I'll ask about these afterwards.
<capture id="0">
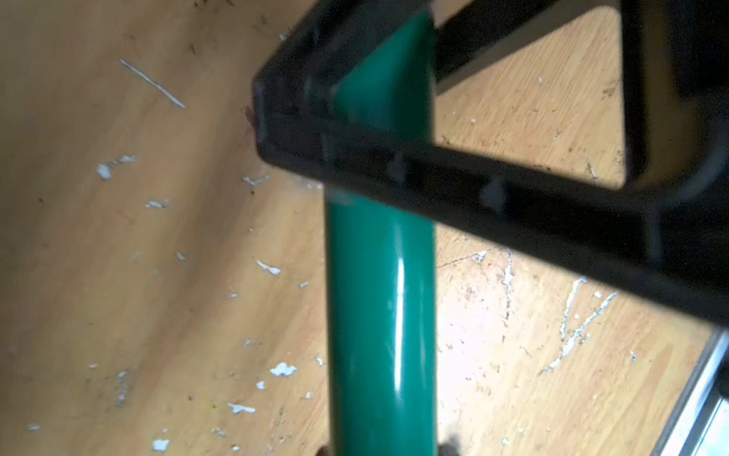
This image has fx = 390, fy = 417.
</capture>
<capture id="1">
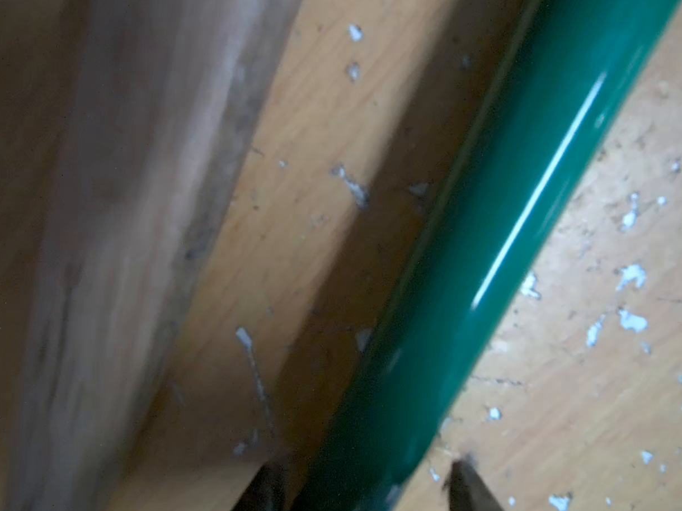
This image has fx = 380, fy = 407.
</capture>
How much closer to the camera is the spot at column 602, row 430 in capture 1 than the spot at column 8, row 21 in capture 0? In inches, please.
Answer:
2.5 inches
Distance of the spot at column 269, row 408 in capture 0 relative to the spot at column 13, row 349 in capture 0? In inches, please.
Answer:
approx. 4.3 inches
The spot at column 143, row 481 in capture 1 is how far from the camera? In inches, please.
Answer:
approx. 4.2 inches
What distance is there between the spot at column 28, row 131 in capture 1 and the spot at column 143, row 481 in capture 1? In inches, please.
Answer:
approx. 3.5 inches
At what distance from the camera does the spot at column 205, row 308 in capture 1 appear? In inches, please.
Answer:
approx. 3.6 inches
